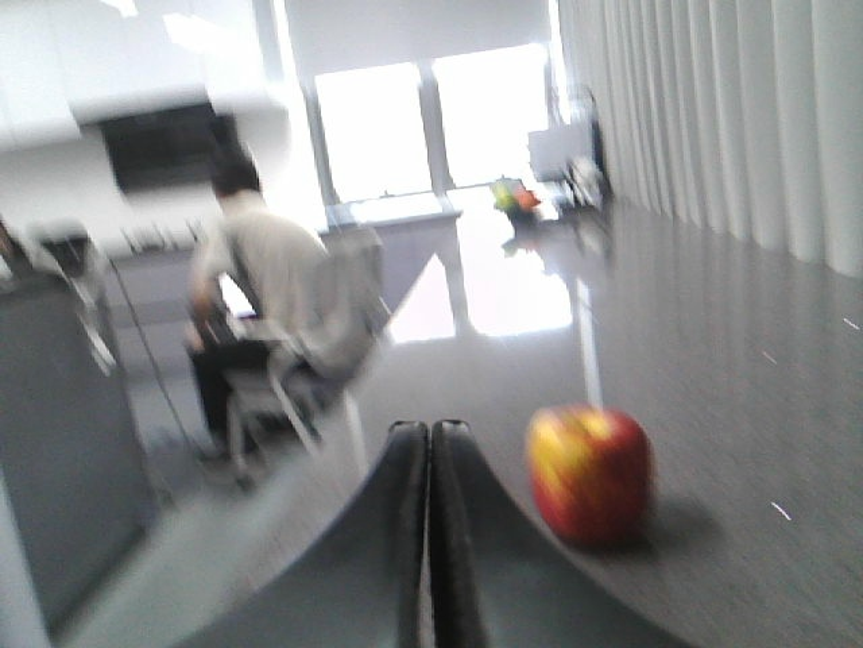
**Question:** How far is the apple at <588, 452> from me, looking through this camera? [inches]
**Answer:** I'd estimate 14.3 in.

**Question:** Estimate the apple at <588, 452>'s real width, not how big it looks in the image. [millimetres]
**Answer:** About 68 mm across.

